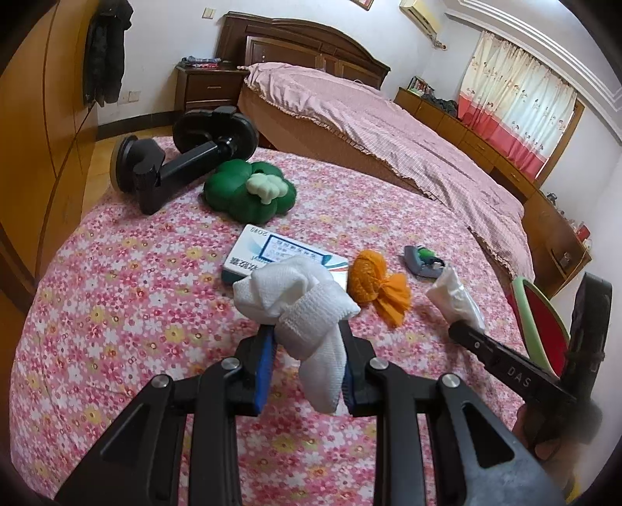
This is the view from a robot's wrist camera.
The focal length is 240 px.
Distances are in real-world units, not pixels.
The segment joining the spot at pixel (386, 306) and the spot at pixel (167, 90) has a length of 1970mm.
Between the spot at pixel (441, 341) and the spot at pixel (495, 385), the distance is 101mm.
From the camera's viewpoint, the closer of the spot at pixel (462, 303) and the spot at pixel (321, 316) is the spot at pixel (321, 316).
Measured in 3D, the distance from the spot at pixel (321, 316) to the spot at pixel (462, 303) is 155mm.
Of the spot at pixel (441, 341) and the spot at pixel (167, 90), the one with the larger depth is the spot at pixel (167, 90).
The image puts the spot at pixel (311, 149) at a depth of 1043mm.
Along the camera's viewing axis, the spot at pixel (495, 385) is 172mm out.
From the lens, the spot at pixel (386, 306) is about 189mm away.
